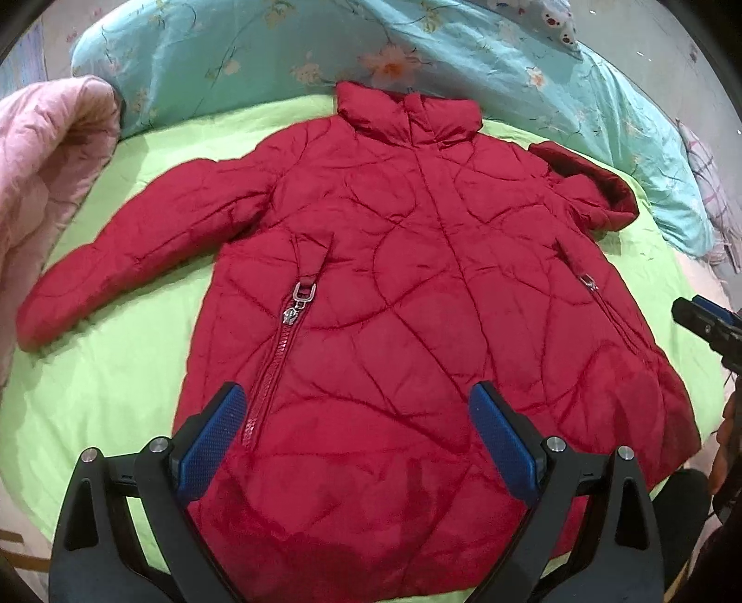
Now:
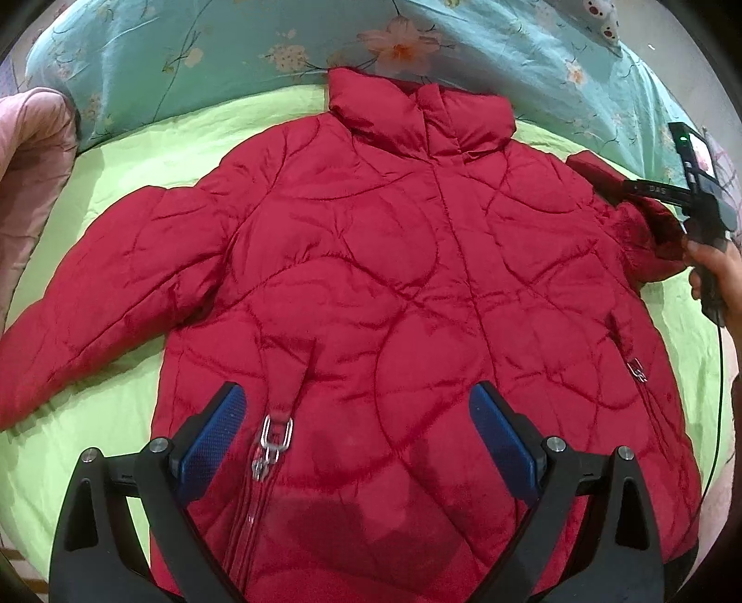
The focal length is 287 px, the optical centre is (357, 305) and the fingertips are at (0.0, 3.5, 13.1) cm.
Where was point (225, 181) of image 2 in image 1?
[264, 155]
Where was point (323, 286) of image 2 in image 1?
[337, 211]
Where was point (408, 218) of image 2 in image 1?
[396, 180]
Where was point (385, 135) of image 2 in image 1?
[379, 129]
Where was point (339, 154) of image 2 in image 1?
[346, 142]
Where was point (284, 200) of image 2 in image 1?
[309, 167]
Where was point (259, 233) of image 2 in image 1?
[292, 184]
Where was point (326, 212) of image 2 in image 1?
[338, 174]
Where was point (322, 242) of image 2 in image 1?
[336, 190]
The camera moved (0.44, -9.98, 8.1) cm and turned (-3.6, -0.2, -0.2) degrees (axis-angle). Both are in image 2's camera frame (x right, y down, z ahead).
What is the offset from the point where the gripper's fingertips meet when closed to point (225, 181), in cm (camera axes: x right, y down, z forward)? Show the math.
Match in image 1: (264, 155)
Lens distortion: too large to triangulate
Depth by eye ≈ 23.6 cm
Right of the camera ≈ -12.7 cm
Down from the camera ≈ -11.9 cm
Offset = (right, down, depth) - fingertips = (-12.7, -11.9, 23.6) - (0.0, 3.5, 13.1) = (-12.7, -15.4, 10.5) cm
Between the fingers? no
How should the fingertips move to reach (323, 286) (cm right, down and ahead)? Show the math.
Match in image 1: (337, 211)
Lens distortion: small
With the camera's turn undone = (337, 211) rotated by (3.6, 0.2, 0.2) degrees = (338, 191)
Shift in y = 191 - 286 = -95 px
Pixels from centre = 191 - 305 = -114 px
Depth = (focal length × move down - pixels from centre × move ahead) / shift = (287 × (-9.98) - (-114) × 8.1) / (-95) = (-2864.26 - (-923.4)) / (-95) = -1940.86 / (-95) = 20.4 cm
Right of the camera = (x - centre x) × depth / focal length = (323 - 357) × 20.4 / 287 = -2.4 cm
Down from the camera = (y - centre y) × depth / focal length = (286 - 305) × 20.4 / 287 = -1.4 cm
Offset = (right, down, depth) - fingertips = (-2.4, -1.4, 20.4) - (0.0, 3.5, 13.1) = (-2.4, -4.9, 7.3) cm
Between the fingers? no
